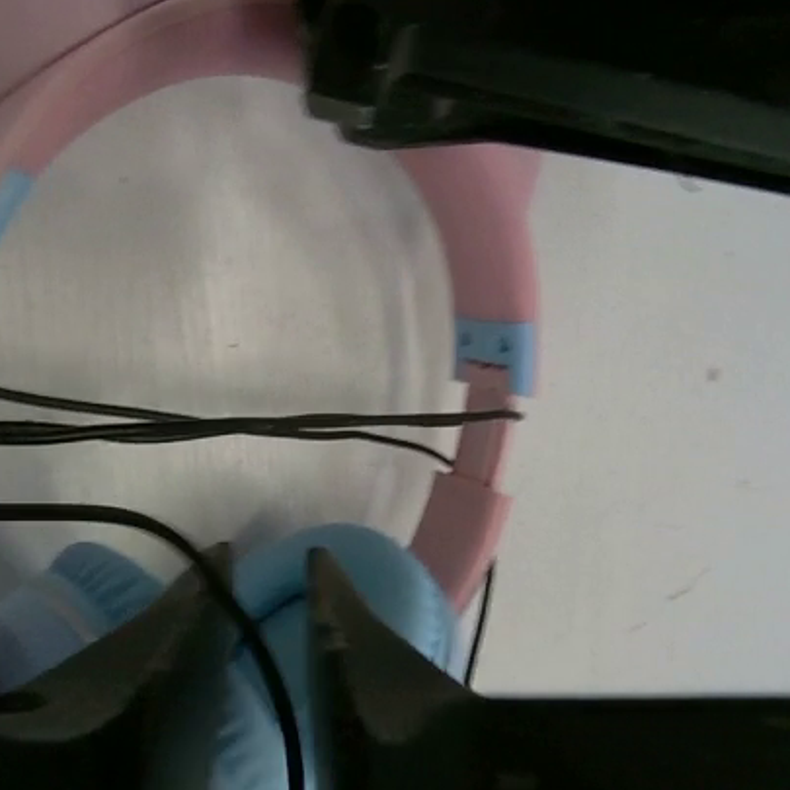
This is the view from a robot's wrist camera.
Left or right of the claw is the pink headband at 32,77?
left
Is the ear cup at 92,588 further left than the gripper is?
yep
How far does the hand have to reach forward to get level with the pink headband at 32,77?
4.4 cm
